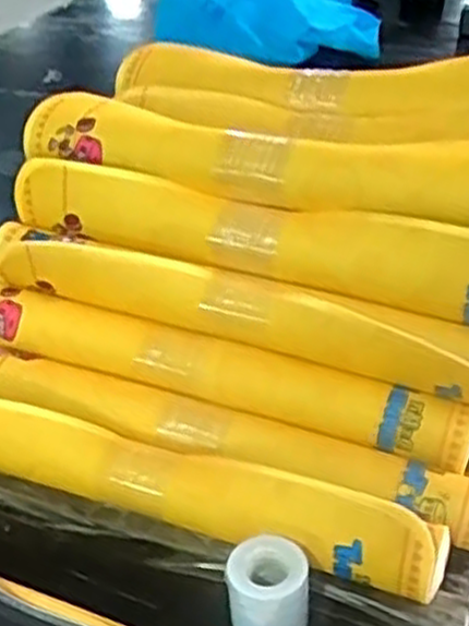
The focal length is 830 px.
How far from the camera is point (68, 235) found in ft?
2.638

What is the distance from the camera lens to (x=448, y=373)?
0.634m

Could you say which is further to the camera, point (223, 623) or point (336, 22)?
point (336, 22)

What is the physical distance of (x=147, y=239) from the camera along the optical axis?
78.1cm

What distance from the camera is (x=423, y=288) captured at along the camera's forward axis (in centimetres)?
67.1

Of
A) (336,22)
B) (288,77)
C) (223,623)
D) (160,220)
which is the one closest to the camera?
(223,623)

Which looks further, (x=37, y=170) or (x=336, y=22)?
(x=336, y=22)

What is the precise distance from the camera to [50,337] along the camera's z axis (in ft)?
2.560

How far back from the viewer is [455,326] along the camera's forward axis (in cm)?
66.1

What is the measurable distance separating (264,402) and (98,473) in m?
0.153

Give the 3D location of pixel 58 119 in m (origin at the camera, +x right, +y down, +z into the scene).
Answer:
(-0.168, -0.183, 0.825)

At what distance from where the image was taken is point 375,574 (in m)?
0.596

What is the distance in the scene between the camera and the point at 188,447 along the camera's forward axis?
2.283 feet

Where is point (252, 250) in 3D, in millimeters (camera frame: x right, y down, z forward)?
(16, -54, 736)

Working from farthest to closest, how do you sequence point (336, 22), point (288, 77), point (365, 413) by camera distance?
point (336, 22) → point (288, 77) → point (365, 413)

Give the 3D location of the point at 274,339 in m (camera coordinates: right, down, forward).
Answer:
(0.035, 0.023, 0.717)

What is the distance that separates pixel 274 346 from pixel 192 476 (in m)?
0.138

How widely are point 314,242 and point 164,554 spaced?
0.956ft

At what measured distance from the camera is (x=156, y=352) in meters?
0.744

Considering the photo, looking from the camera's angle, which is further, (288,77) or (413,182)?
(288,77)

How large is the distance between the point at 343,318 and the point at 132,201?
22.7 centimetres

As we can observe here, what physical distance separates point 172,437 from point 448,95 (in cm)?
40.5

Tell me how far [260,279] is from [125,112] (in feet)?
0.724
